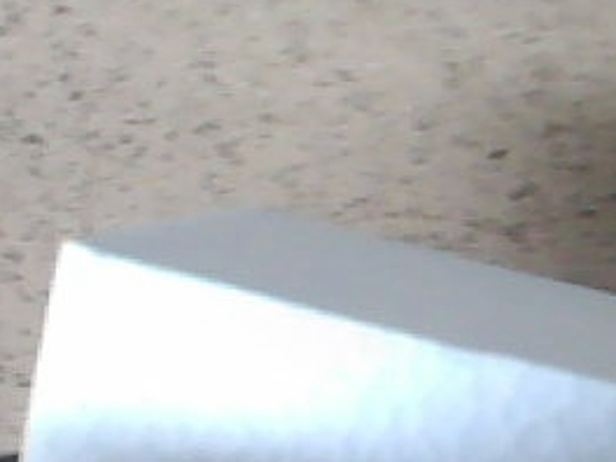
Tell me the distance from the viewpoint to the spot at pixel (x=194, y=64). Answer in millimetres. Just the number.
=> 265
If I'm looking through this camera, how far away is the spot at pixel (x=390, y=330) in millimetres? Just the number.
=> 97
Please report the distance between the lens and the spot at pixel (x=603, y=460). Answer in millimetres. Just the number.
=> 94
